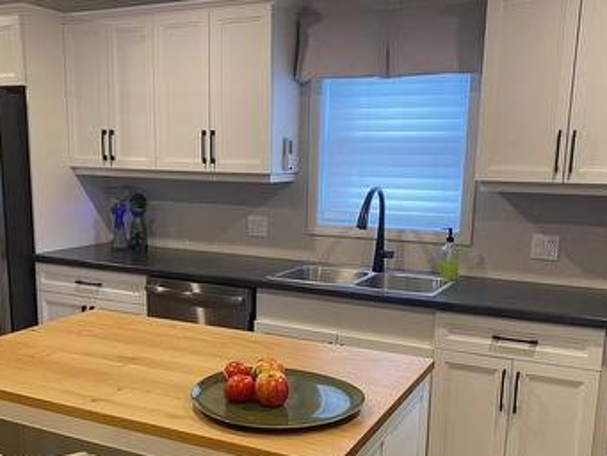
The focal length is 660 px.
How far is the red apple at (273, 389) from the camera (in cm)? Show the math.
Edge pixels: (272, 370), (271, 407)
True size ≈ 8.5 cm
Size in the image = √((272 − 271)² + (407 − 370)²) = 37 px
Distance = focal length × true size / size in the image = 660 × 8.5 / 37 = 151.6 cm
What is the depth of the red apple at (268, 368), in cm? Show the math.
Edge pixels: (251, 369), (283, 366)
True size ≈ 7.8 cm
Size in the image = √((283 − 251)² + (369 − 366)²) = 32 px
Distance = focal length × true size / size in the image = 660 × 7.8 / 32 = 160.9 cm
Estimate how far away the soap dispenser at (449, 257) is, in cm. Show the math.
Edge pixels: (448, 228), (448, 280)
True size ≈ 25.2 cm
Size in the image = 280 − 228 = 52 px
Distance = focal length × true size / size in the image = 660 × 25.2 / 52 = 319.8 cm
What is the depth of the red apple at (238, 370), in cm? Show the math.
Edge pixels: (222, 371), (251, 367)
True size ≈ 6.9 cm
Size in the image = √((251 − 222)² + (371 − 367)²) = 29 px
Distance = focal length × true size / size in the image = 660 × 6.9 / 29 = 157.0 cm
